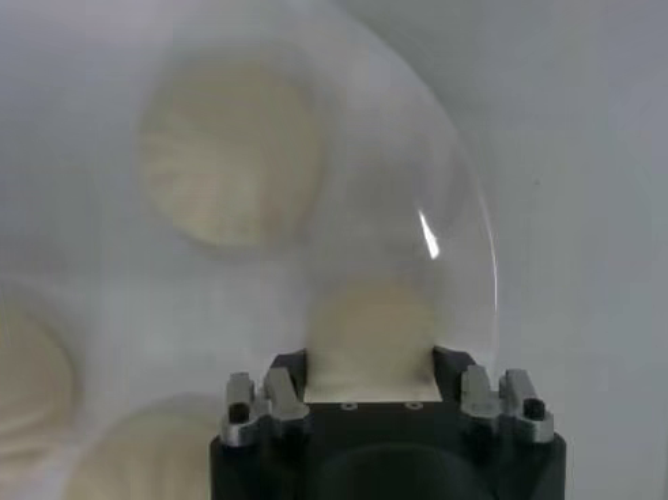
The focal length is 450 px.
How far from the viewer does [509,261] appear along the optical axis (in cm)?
26.9

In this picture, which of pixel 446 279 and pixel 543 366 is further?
pixel 543 366

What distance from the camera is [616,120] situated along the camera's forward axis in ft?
0.94

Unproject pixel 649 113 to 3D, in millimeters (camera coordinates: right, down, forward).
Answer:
(213, -92, 294)

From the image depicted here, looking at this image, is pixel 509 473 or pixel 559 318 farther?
pixel 559 318

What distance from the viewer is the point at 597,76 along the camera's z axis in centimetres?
27.9

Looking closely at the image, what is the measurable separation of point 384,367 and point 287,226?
0.278 feet

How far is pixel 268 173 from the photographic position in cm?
21.6

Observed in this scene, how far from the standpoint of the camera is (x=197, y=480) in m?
0.22

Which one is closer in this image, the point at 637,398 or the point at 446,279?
the point at 446,279

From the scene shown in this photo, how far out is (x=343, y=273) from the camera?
0.23 m

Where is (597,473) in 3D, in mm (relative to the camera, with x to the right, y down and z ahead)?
(188, 159, 306)

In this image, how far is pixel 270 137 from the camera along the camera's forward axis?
0.21 metres

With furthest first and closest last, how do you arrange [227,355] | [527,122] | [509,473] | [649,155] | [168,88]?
1. [649,155]
2. [527,122]
3. [227,355]
4. [168,88]
5. [509,473]

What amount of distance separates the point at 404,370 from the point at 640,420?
0.22 meters

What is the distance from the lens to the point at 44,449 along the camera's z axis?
0.20m

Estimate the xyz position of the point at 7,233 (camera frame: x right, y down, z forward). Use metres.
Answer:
(-0.135, -0.007, 0.188)

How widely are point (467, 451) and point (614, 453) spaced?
0.817ft

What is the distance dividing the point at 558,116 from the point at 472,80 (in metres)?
0.06

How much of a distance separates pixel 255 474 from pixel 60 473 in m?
0.12

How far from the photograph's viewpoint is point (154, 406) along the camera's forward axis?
21.1 centimetres

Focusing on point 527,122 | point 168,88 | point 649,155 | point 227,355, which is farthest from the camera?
point 649,155
